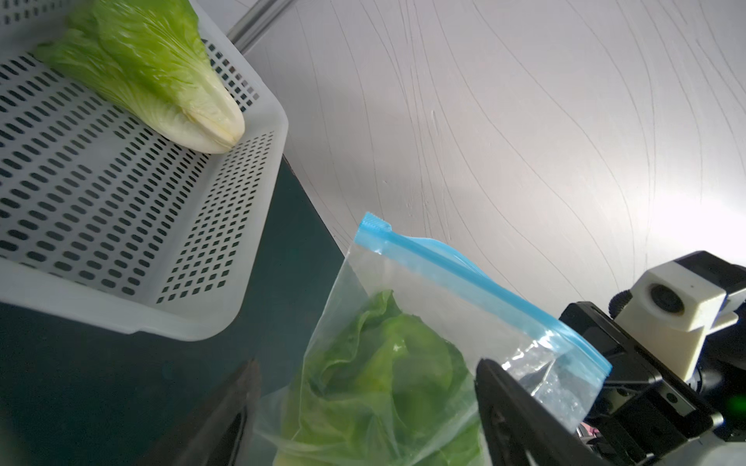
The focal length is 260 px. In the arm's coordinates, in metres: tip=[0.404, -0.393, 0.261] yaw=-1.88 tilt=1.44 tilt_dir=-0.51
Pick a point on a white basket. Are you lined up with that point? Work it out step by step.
White basket: at (133, 219)
Spot straight below the gripper: (78, 459)
Error right in the picture ≈ -0.075 m, ignoring height (the point only appears right of the landing spot because of the viewpoint)
Error up in the picture ≈ 0.161 m
Picture right, in the arm's axes = (cos(yaw), sin(yaw)) = (cos(-1.88), sin(-1.88)) = (-0.304, -0.953)
Picture up, in the arm's axes = (-sin(yaw), cos(yaw)) = (0.953, -0.304)
Move = error right * picture right + error up * picture up = -0.075 * (-0.304, -0.953) + 0.161 * (0.953, -0.304) = (0.176, 0.023) m
Target = tip + move = (0.404, -0.393) + (0.176, 0.023) = (0.580, -0.370) m
Distance to move = sqrt(0.176^2 + 0.023^2) = 0.177 m
Lined up (within 0.02 m)? 0.177 >= 0.02, so no
